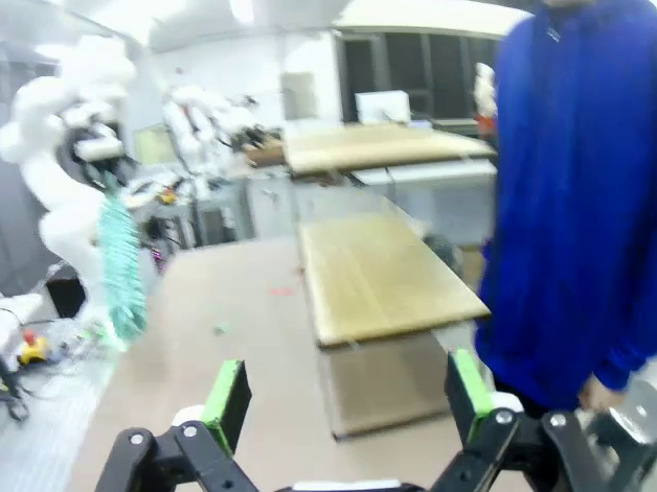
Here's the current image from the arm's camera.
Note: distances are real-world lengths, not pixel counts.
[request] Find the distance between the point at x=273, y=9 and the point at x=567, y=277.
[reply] ~5.03 m
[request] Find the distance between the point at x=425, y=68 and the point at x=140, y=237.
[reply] ~5.63 m
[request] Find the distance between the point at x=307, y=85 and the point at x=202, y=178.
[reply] ~4.33 m
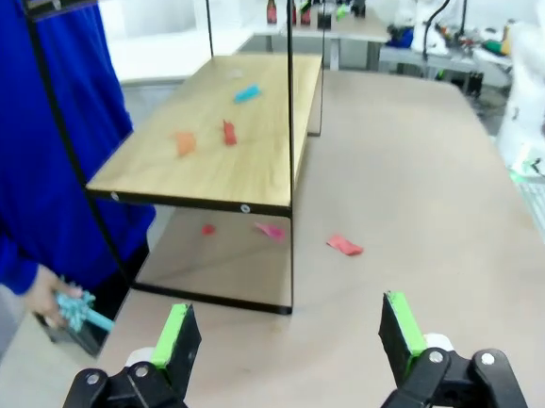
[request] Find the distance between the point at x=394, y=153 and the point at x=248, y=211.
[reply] ~0.44 m
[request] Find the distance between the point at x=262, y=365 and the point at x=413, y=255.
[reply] ~0.24 m
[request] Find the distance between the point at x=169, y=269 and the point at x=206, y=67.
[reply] ~0.34 m
